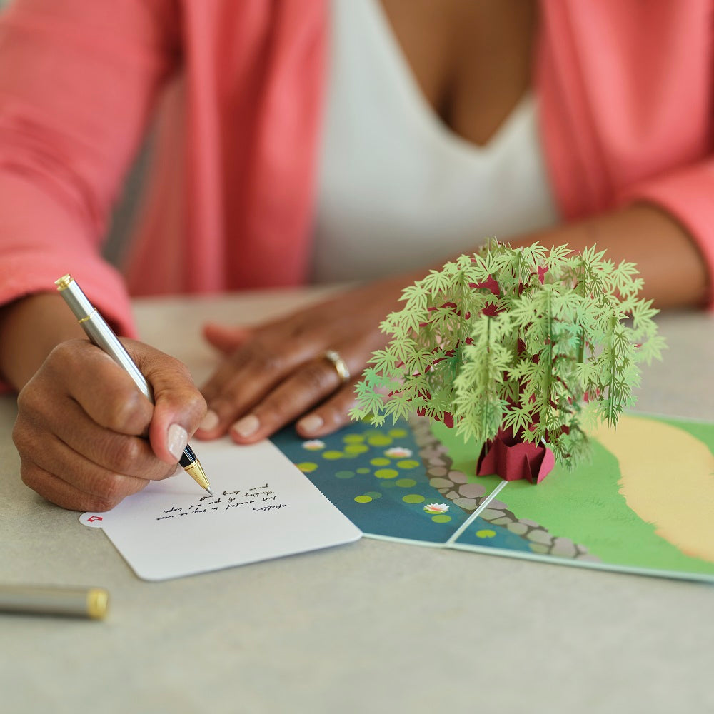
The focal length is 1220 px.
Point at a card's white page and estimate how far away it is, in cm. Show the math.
Pixel: (223, 520)
Edges: (82, 522), (330, 503)
Size in pixels = sqrt((330 - 82)^2 + (522 - 503)^2) = 249 px
Real size ≈ 12.1 cm
Depth = focal length * real size / size in pixels = 1220 * 12.1 / 249 = 59.3 cm
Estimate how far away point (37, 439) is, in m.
0.598
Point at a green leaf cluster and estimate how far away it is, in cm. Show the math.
Pixel: (515, 347)
Edges: (365, 370), (655, 323)
Size in pixels = sqrt((655 - 365)^2 + (370 - 323)^2) = 294 px
Real size ≈ 14.0 cm
Depth = focal length * real size / size in pixels = 1220 * 14.0 / 294 = 58.1 cm
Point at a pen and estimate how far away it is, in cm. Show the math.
Pixel: (119, 356)
Edges: (61, 277), (211, 493)
Size in pixels = sqrt((211 - 61)^2 + (493 - 277)^2) = 263 px
Real size ≈ 12.4 cm
Depth = focal length * real size / size in pixels = 1220 * 12.4 / 263 = 57.5 cm
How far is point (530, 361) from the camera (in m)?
0.582
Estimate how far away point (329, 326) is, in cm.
78.7
